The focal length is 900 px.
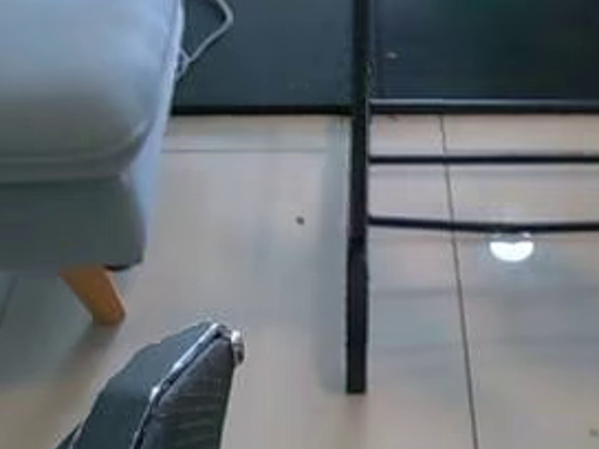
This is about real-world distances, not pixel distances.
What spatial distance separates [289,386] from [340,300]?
13.1 centimetres

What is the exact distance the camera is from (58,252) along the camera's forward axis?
3.007 feet

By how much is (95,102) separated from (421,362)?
0.437 m

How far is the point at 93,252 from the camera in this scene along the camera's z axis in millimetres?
924

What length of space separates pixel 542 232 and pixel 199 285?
1.411 feet

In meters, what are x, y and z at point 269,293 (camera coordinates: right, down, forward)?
(-0.032, 0.081, 1.072)

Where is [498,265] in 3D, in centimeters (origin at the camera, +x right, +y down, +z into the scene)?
(24.5, 5.0, 108.1)

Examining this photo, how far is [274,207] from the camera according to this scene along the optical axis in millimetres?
1176

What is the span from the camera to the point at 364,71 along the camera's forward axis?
31.25 inches

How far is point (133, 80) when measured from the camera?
0.854 metres

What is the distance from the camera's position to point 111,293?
1027mm

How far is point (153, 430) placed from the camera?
0.085 metres

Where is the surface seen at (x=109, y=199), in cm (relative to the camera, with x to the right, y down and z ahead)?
(-17.4, -2.4, 87.6)

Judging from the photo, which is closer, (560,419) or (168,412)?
(168,412)

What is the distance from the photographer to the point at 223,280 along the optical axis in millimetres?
1092

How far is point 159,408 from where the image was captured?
88mm

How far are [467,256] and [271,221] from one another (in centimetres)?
25.3

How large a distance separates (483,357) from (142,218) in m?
0.395

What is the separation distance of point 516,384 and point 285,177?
1.427 feet
